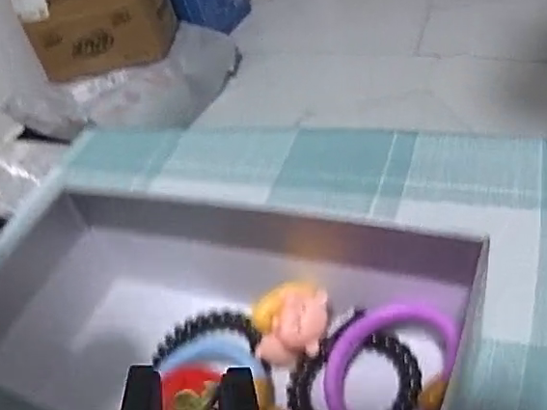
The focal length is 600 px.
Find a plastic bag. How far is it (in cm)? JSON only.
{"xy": [152, 95], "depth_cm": 107.7}
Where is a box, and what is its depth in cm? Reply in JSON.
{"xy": [93, 13], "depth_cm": 106.8}
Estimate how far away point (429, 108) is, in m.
0.980
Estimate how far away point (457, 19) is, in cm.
115.6
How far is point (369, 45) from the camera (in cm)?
118.1
